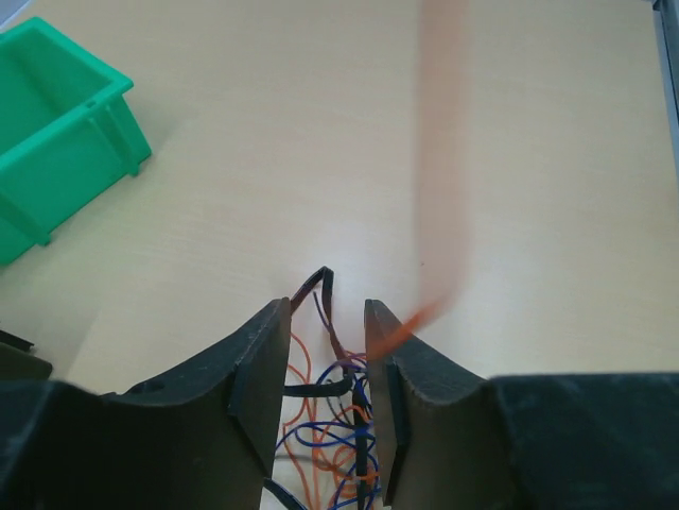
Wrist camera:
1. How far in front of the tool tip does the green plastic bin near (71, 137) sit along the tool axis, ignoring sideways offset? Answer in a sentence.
Only counting the approach direction, the green plastic bin near (71, 137) is forward of the fingertip plane by 0.172 metres.
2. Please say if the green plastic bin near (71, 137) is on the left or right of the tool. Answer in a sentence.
From the hand's current position, the green plastic bin near (71, 137) is to the left.
